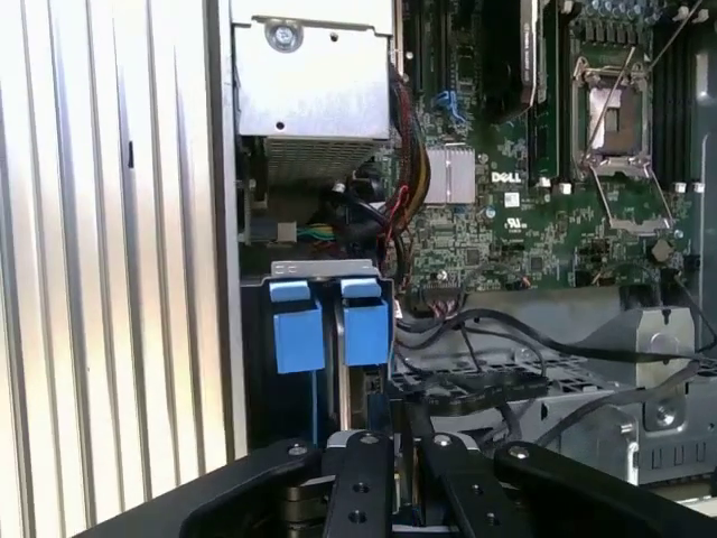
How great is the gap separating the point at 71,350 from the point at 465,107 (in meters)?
0.34

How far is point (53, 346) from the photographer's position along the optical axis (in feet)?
1.00

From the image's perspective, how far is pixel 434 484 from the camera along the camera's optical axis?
0.09 m

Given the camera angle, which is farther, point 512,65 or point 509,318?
point 509,318

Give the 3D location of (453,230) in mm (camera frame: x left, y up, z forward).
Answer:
(-75, 35, 349)

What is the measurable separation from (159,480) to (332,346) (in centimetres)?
21.6

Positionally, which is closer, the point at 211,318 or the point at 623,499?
the point at 623,499

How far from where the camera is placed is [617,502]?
7.7 cm

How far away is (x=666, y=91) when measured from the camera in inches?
15.05

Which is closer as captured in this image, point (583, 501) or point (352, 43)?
point (583, 501)

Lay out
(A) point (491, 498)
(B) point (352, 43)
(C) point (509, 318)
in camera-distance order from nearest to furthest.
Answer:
(A) point (491, 498)
(B) point (352, 43)
(C) point (509, 318)

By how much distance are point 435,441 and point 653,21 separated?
0.44m

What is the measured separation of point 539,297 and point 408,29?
0.24m

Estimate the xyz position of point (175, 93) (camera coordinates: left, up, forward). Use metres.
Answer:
(0.133, 0.133, 0.322)

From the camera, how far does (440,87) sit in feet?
1.11

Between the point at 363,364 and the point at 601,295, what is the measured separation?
29.1cm

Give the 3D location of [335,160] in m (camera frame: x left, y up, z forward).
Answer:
(0.011, 0.058, 0.226)

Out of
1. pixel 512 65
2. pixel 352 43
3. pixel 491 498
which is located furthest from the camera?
pixel 512 65

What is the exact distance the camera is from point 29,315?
0.30 meters

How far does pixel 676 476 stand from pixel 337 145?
1.072 ft

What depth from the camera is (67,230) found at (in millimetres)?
305

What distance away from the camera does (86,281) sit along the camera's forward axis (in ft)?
1.01

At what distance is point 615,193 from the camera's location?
0.38 meters
